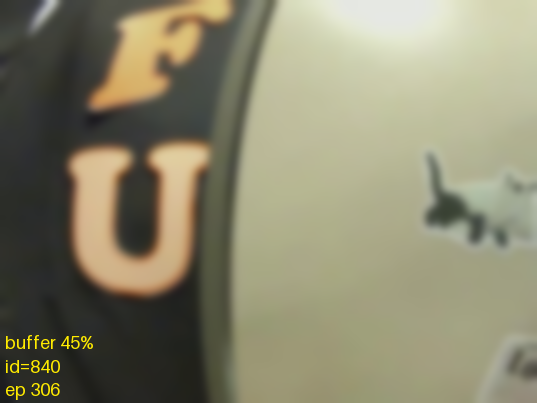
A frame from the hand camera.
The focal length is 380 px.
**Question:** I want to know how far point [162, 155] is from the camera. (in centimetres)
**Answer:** 65.7

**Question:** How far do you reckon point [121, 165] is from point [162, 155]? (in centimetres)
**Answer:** 8.2

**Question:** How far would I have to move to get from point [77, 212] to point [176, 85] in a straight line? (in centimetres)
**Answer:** 30.9

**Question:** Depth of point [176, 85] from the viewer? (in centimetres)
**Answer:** 67.6

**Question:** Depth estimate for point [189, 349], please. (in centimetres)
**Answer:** 60.8

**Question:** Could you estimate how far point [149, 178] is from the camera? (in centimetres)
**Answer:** 65.8

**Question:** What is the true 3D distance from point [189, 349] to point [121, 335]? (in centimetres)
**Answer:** 13.6

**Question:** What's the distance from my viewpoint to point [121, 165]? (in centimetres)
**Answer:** 65.6

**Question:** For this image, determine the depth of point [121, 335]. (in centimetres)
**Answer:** 61.6

